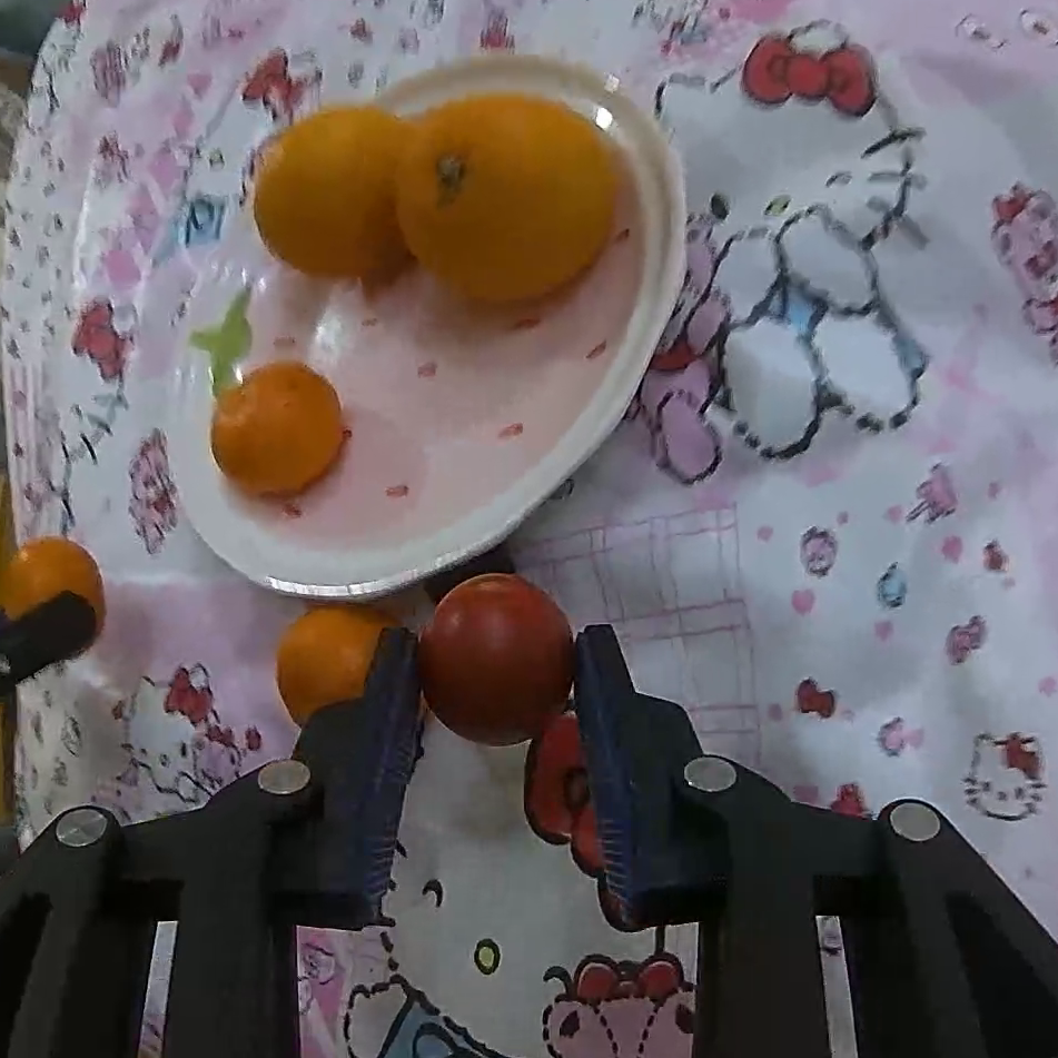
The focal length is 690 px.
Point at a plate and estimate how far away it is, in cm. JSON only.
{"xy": [471, 409], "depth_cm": 20.5}
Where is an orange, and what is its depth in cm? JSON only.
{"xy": [508, 183], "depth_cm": 16.4}
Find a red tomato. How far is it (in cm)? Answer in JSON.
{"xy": [496, 650], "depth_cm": 11.7}
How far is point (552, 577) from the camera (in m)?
0.17
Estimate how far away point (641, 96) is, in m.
0.20
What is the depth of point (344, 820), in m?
0.07
